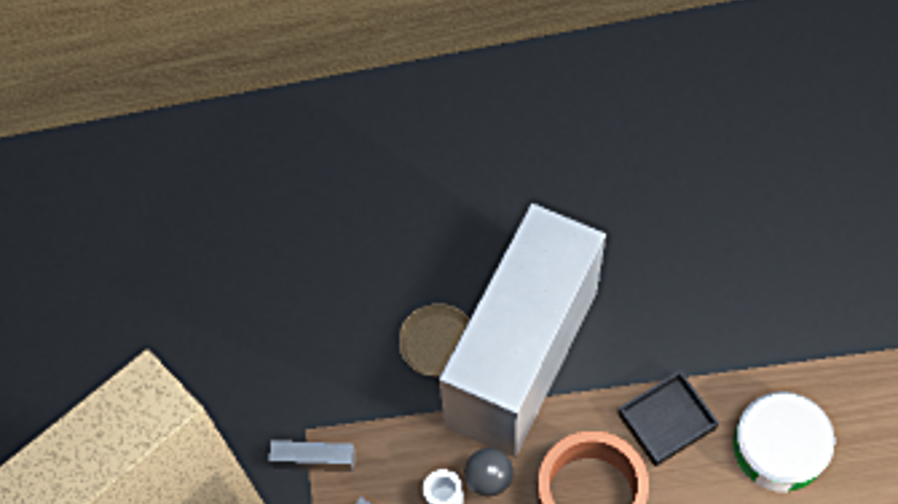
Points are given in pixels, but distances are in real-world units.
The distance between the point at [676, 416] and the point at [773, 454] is 0.096m.
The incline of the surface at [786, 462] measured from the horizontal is 1°.
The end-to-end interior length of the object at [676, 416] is 0.063m.
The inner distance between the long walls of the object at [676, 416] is 0.055m.
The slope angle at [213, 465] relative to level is 90°.
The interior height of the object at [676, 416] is 0.015m.
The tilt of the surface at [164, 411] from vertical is 90°.
